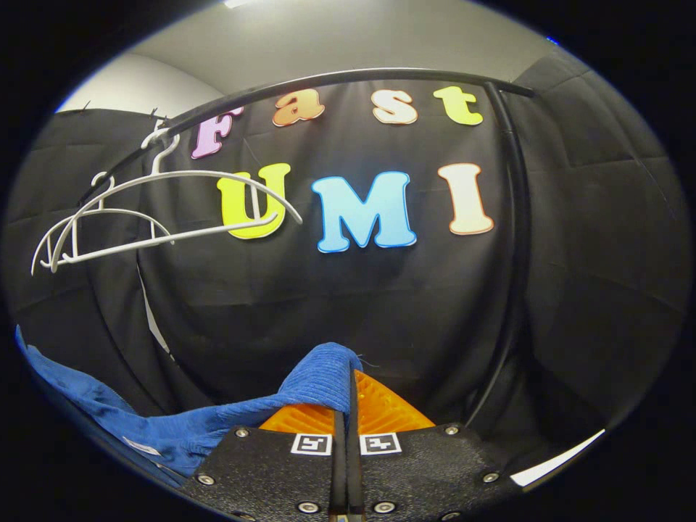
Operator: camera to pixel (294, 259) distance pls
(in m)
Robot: 0.834 m
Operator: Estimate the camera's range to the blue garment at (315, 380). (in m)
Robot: 0.112 m
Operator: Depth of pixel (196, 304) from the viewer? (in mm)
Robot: 855 mm
